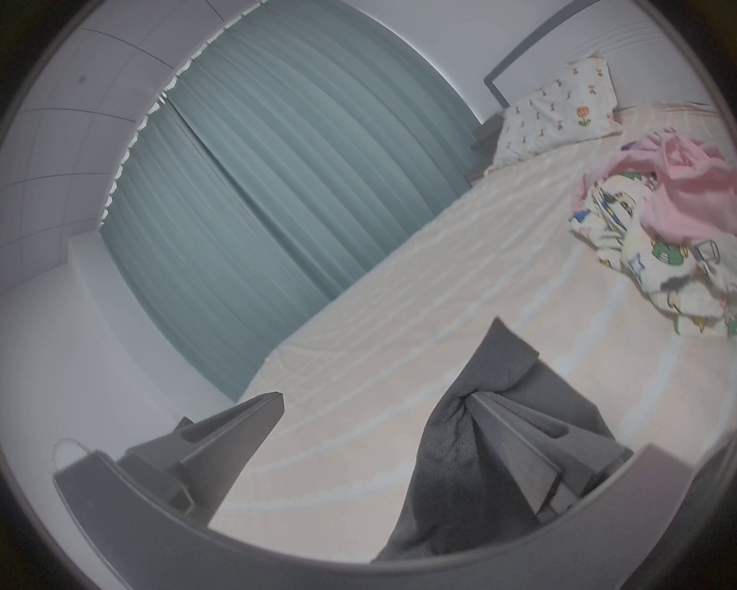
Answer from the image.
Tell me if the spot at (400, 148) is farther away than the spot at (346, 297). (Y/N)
Y.
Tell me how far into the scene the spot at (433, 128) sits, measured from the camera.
105.7 cm from the camera.
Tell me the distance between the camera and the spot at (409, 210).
It's about 122.1 cm away.
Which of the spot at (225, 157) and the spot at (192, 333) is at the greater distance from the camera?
the spot at (192, 333)
